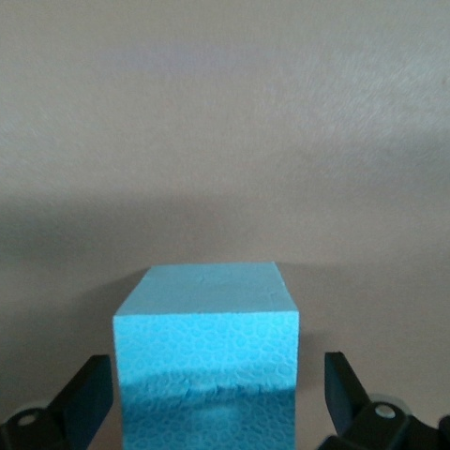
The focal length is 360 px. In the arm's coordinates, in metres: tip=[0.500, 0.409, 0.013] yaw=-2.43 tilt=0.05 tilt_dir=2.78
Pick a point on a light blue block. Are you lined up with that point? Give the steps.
Light blue block: pixel (206, 333)
Spot straight below the gripper: (219, 358)
Offset right in the picture ≈ -0.002 m
Offset up in the picture ≈ 0.035 m
Picture right, in the arm's axes = (cos(yaw), sin(yaw)) = (cos(-2.43), sin(-2.43)) = (-0.757, -0.653)
Picture up, in the arm's axes = (-sin(yaw), cos(yaw)) = (0.653, -0.757)
Move = offset right × picture right + offset up × picture up = -0.002 × (-0.757, -0.653) + 0.035 × (0.653, -0.757) = (0.024, -0.025) m
Target = tip + move = (0.500, 0.409) + (0.024, -0.025) = (0.524, 0.384) m
Distance to move = √(0.024² + (-0.025)²) = 0.035 m
Lined up (within 0.02 m)? 0.035 ≥ 0.02, so no
